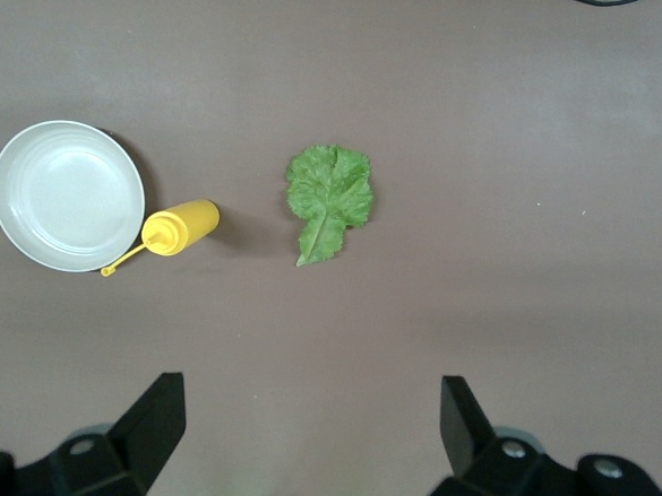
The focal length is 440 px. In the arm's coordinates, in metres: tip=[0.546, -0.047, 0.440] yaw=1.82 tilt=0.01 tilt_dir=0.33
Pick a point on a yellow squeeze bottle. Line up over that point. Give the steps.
Yellow squeeze bottle: at (175, 227)
Where the gripper would land: (334, 230)
Offset right in the image ≈ -0.160 m
Offset up in the image ≈ 0.023 m
Image right, in the arm's axes = (cos(yaw), sin(yaw)) = (cos(1.82), sin(1.82)) = (-0.247, 0.969)
Image up, in the arm's axes = (-sin(yaw), cos(yaw)) = (-0.969, -0.247)
Move = offset right × image right + offset up × image up = -0.160 × (-0.247, 0.969) + 0.023 × (-0.969, -0.247) = (0.017, -0.161) m
Goal = tip + move = (0.546, -0.047) + (0.017, -0.161) = (0.563, -0.208) m
Distance to move = √(0.017² + (-0.161)²) = 0.162 m
Lined up already (within 0.02 m)? 0.162 ≥ 0.02, so no
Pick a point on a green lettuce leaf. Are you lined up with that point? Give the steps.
Green lettuce leaf: at (328, 190)
Where the gripper would land: (334, 230)
Offset right in the image ≈ -0.006 m
Offset up in the image ≈ 0.053 m
Image right, in the arm's axes = (cos(yaw), sin(yaw)) = (cos(1.82), sin(1.82)) = (-0.247, 0.969)
Image up, in the arm's axes = (-sin(yaw), cos(yaw)) = (-0.969, -0.247)
Move = offset right × image right + offset up × image up = -0.006 × (-0.247, 0.969) + 0.053 × (-0.969, -0.247) = (-0.050, -0.019) m
Goal = tip + move = (0.546, -0.047) + (-0.050, -0.019) = (0.496, -0.066) m
Distance to move = √((-0.050)² + (-0.019)²) = 0.053 m
Lined up (within 0.02 m)? 0.053 ≥ 0.02, so no
